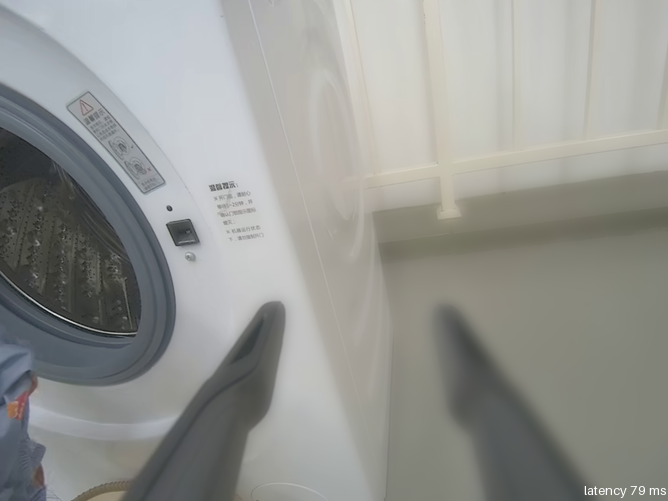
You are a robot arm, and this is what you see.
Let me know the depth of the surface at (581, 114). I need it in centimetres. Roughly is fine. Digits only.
95
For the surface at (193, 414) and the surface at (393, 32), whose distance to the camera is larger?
surface at (393, 32)
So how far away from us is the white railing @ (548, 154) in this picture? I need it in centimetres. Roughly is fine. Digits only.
99
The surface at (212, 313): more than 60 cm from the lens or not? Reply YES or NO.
NO
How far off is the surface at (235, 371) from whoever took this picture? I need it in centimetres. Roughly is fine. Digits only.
8
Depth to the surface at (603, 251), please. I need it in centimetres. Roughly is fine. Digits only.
90
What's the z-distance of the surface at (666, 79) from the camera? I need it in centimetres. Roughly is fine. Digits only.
86
